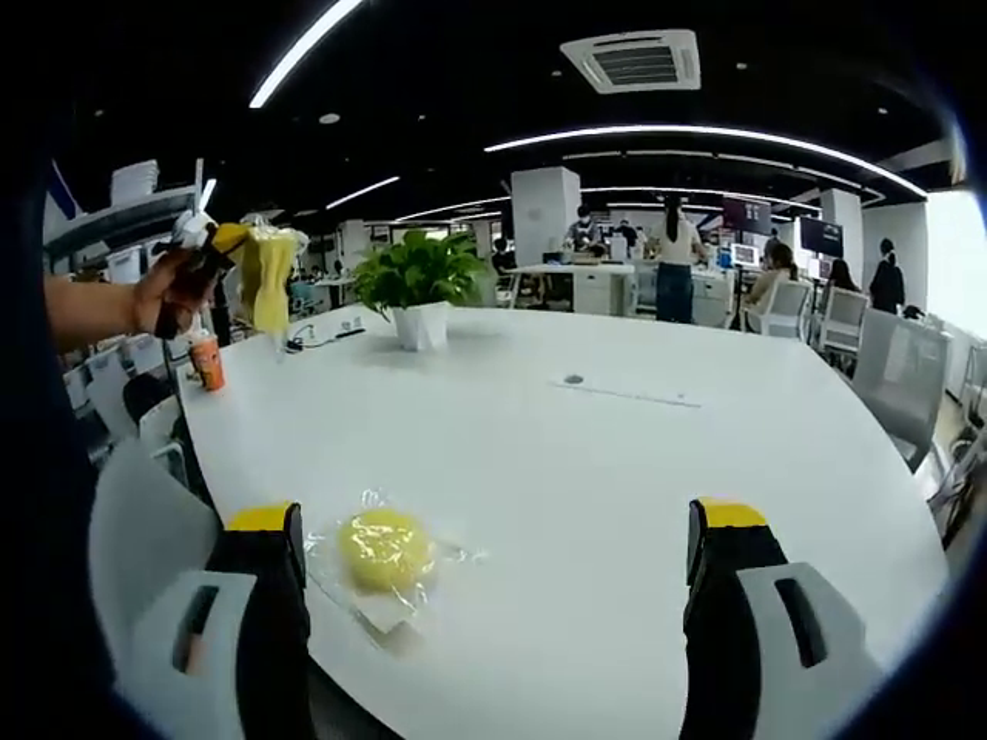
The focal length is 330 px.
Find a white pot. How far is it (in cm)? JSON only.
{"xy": [420, 324], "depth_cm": 83.2}
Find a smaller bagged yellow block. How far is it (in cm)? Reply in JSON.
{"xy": [386, 548], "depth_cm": 22.9}
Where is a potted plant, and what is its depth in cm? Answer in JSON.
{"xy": [409, 278], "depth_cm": 71.3}
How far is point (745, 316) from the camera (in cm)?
207.6
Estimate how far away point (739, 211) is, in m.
2.184
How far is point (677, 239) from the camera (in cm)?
225.0
